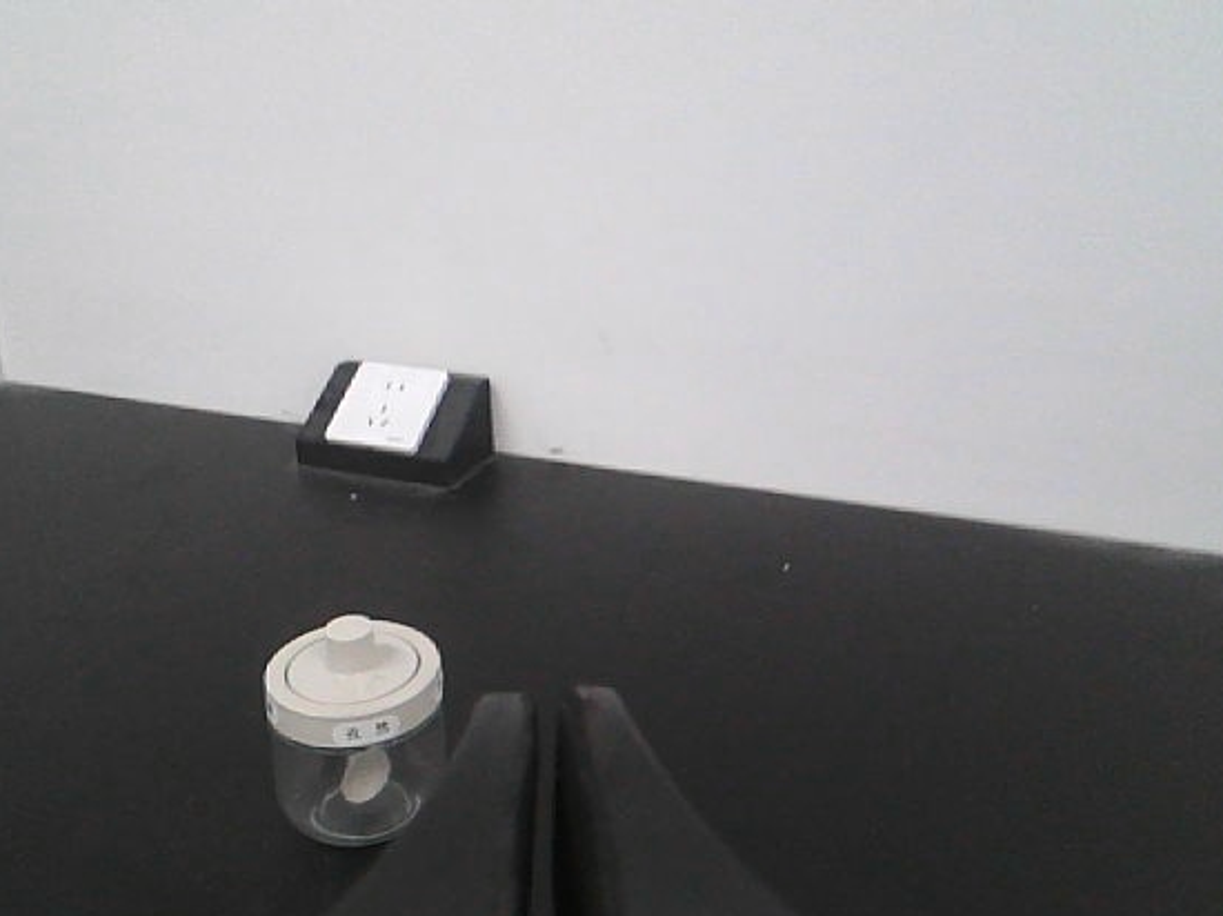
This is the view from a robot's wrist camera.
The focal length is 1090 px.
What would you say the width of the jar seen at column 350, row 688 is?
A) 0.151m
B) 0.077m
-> B)
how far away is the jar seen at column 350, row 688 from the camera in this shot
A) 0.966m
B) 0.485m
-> B)
